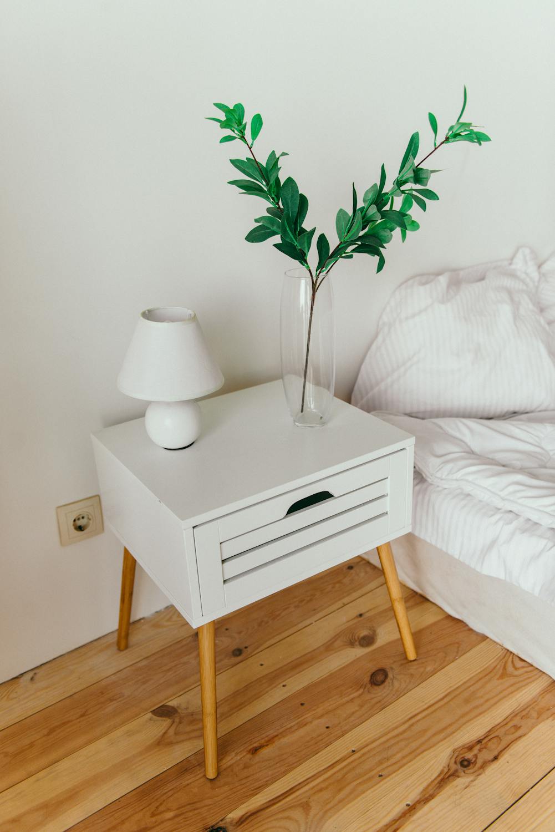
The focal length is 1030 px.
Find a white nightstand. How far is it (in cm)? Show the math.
Pixel: (253, 511)
Edges: (123, 544), (410, 464)
Size in the image = √((410 - 123)² + (544 - 464)²) = 298 px
Real size ≈ 50.7 cm
Depth = focal length × real size / size in the image = 1030 × 50.7 / 298 = 175.2 cm
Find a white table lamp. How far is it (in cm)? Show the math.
Pixel: (169, 373)
Edges: (164, 306), (176, 447)
Size in the image = √((176 - 164)² + (447 - 306)²) = 142 px
Real size ≈ 23.6 cm
Depth = focal length × real size / size in the image = 1030 × 23.6 / 142 = 171.2 cm
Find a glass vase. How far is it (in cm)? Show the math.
Pixel: (308, 347)
Edges: (305, 269), (311, 427)
Size in the image = √((311 - 305)² + (427 - 269)²) = 158 px
Real size ≈ 28.4 cm
Depth = focal length × real size / size in the image = 1030 × 28.4 / 158 = 185.1 cm
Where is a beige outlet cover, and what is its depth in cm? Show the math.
Pixel: (80, 520)
Edges: (60, 535), (100, 504)
Size in the image = √((100 - 60)² + (535 - 504)²) = 51 px
Real size ≈ 9.7 cm
Depth = focal length × real size / size in the image = 1030 × 9.7 / 51 = 195.9 cm
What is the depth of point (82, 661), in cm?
202.8
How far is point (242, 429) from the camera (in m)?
1.873
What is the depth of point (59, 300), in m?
1.826
